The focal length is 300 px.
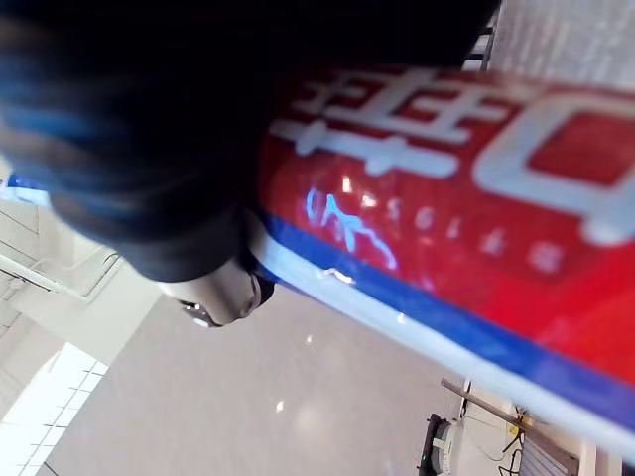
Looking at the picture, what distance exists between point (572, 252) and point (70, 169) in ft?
0.246

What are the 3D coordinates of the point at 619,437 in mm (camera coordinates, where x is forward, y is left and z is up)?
(38, -40, -25)

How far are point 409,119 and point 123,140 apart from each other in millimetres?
46

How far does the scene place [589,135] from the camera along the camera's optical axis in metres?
0.041

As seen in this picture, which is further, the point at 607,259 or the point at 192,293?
the point at 192,293

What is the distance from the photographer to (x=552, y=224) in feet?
0.134

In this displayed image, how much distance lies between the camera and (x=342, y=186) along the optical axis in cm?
5.4

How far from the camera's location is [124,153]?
46 mm

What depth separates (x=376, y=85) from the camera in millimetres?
55

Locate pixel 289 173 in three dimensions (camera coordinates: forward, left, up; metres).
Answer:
(0.059, 0.004, 0.015)

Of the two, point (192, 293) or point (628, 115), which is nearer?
point (628, 115)

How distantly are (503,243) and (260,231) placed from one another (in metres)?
0.046

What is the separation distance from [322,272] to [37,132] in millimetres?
53

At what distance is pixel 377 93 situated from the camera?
5.5cm

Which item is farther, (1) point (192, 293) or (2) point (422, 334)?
(1) point (192, 293)

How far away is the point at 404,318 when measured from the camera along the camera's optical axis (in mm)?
53

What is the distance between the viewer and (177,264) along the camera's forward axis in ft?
0.213

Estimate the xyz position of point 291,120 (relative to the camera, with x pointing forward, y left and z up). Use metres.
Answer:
(0.058, 0.004, 0.025)

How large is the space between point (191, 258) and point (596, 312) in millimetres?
68

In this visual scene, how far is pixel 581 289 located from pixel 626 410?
0.016m

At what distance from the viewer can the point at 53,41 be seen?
39 millimetres
